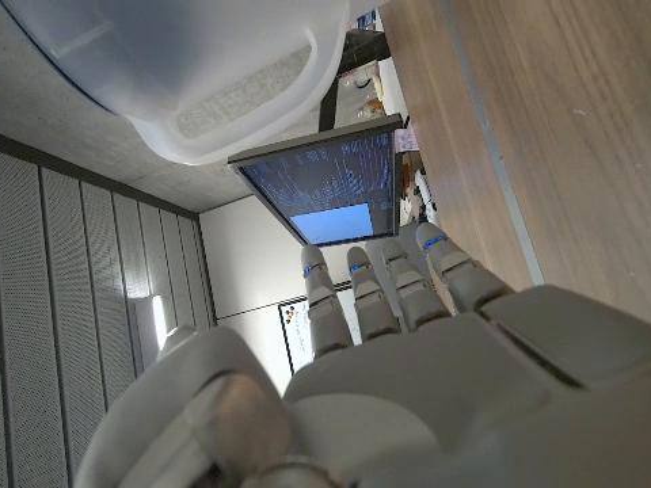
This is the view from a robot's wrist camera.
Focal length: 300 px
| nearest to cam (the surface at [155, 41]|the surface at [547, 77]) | the surface at [155, 41] |
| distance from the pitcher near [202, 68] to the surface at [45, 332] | 1581 mm |
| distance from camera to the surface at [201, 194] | 2298 mm |
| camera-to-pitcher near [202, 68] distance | 185 mm |
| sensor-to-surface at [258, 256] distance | 2452 mm |
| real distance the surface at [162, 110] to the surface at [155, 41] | 46 mm |
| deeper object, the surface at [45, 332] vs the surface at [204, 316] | the surface at [204, 316] |
